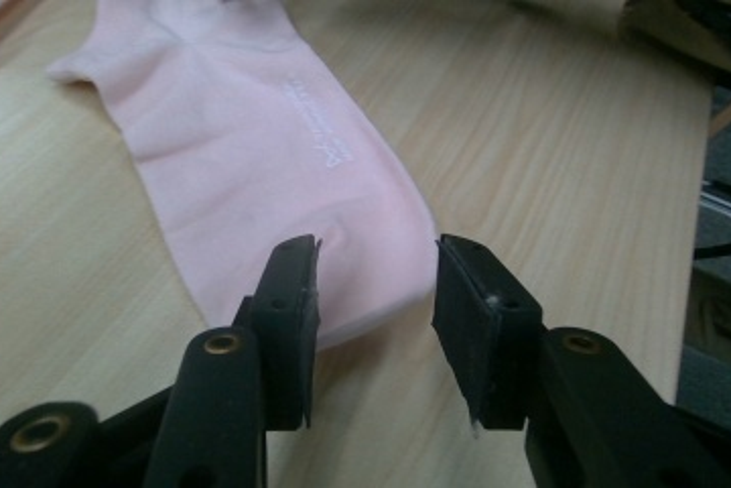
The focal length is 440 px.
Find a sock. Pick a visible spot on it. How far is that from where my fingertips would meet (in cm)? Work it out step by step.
Where the fingertips would meet: at (372, 273), depth ≈ 11.4 cm
Sock: at (267, 163), depth ≈ 15.1 cm
Forward = object depth − fingertip depth = 15.1 − 11.4 = 3.7 cm
Right of the fingertips ≈ -3.3 cm
Down from the fingertips ≈ -3.5 cm
Distance = √(forward² + right² + down²) = √(3.7² + (-3.3)² + (-3.5)²) = 6.1 cm
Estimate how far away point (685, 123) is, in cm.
19.1
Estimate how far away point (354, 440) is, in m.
0.12
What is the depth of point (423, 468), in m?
0.11
